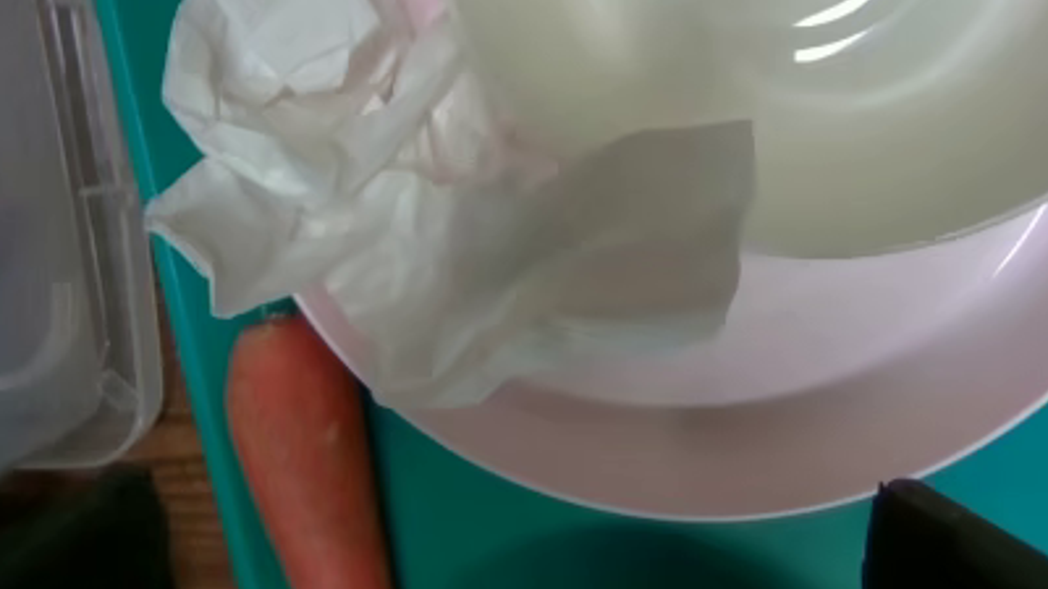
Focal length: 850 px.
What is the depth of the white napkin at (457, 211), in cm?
13.3
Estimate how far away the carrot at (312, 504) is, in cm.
18.7
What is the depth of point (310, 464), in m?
0.19
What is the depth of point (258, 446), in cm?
18.9
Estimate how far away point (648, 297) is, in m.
0.12
